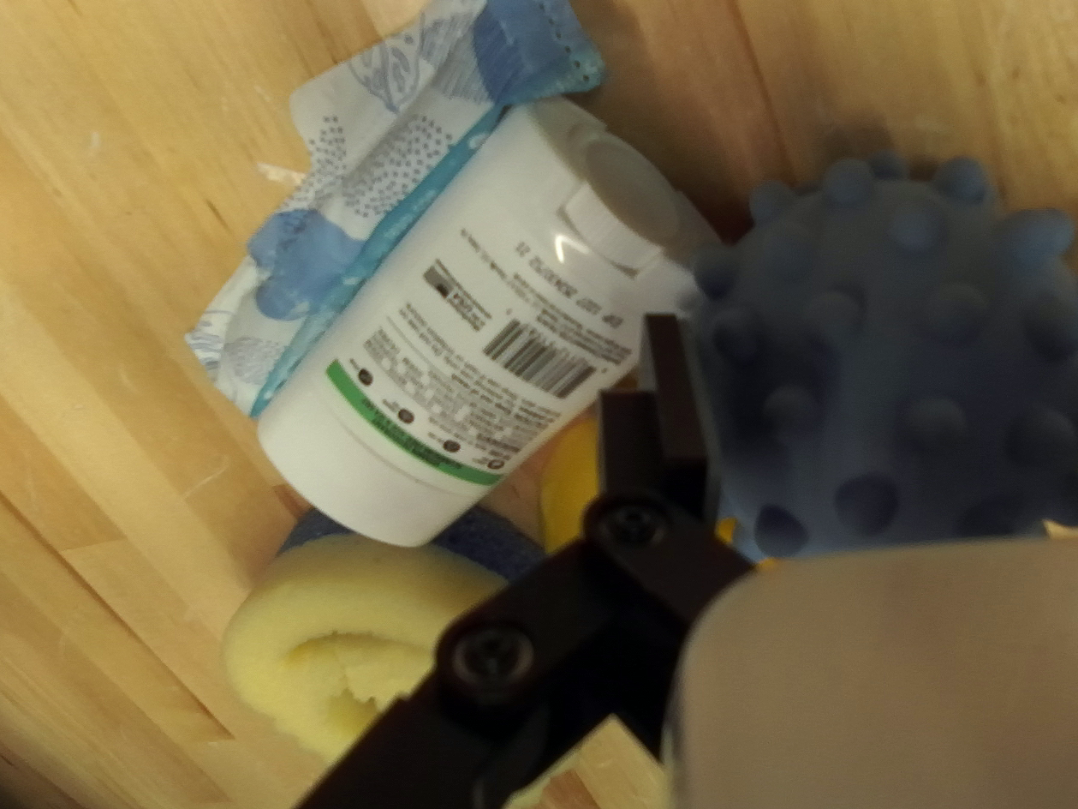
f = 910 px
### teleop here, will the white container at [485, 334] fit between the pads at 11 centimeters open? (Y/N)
Y

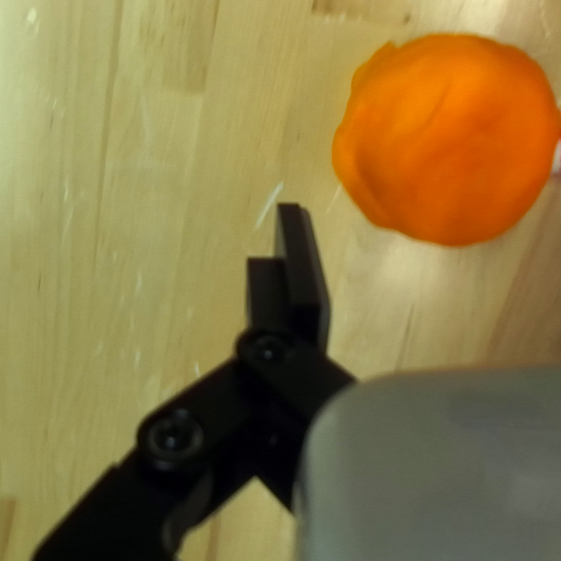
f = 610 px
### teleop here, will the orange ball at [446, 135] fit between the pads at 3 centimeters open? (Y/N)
N

